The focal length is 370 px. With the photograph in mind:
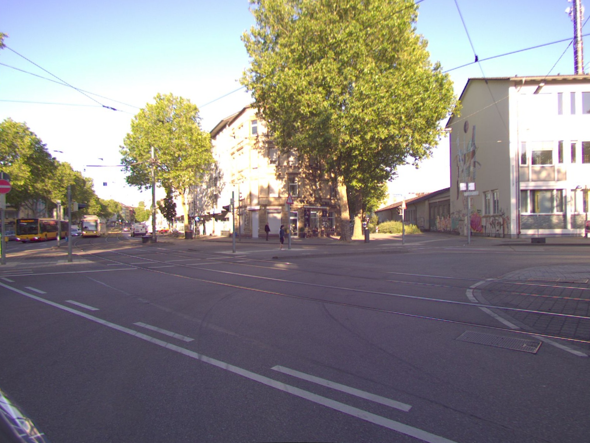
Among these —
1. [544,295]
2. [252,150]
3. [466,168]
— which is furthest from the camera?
[252,150]

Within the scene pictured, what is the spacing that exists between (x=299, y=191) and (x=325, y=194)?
446cm

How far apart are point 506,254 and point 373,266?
7.19 metres

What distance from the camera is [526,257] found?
1517 centimetres

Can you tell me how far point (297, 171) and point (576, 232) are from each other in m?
26.4

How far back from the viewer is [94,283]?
10.3m

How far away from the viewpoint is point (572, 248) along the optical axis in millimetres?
20189

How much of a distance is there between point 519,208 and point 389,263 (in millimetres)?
19904

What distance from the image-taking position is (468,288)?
28.1 ft

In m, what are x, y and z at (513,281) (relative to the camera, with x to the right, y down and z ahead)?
(5.71, 1.52, 9.54)

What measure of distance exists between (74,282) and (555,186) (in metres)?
32.3

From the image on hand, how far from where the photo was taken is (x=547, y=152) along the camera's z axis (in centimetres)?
3428

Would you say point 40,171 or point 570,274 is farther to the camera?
point 40,171

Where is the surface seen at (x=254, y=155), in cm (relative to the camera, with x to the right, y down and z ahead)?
(-466, -741, 4256)

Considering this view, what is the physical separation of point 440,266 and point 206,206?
53.3 meters

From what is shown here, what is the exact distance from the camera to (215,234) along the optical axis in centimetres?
5830

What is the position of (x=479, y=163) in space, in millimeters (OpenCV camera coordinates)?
(17243, -5283, 34177)

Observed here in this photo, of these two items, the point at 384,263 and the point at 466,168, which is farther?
the point at 466,168

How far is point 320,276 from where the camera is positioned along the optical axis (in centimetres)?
1108

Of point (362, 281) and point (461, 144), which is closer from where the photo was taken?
point (362, 281)

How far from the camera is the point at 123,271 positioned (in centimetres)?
1339

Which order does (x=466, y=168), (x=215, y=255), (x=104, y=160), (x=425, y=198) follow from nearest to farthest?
(x=215, y=255) < (x=104, y=160) < (x=466, y=168) < (x=425, y=198)

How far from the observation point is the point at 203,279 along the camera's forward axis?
36.0 feet
